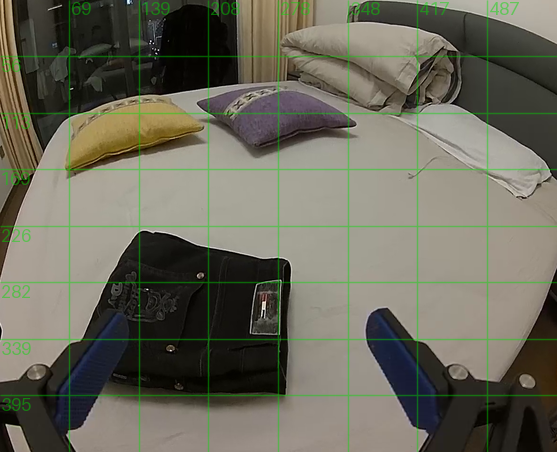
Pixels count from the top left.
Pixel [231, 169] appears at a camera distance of 73.3 centimetres.
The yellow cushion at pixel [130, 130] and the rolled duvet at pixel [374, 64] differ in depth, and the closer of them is the yellow cushion.
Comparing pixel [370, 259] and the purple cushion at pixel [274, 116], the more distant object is the purple cushion at pixel [274, 116].
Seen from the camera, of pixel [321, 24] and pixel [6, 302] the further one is pixel [321, 24].
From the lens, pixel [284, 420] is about 28.1 centimetres away.
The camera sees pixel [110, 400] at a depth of 26.2 centimetres.
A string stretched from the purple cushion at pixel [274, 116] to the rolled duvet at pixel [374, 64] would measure 73.7 centimetres.
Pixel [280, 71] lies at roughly 245.9 centimetres from the camera.
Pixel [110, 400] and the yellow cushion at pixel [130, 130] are 72.6 centimetres apart.
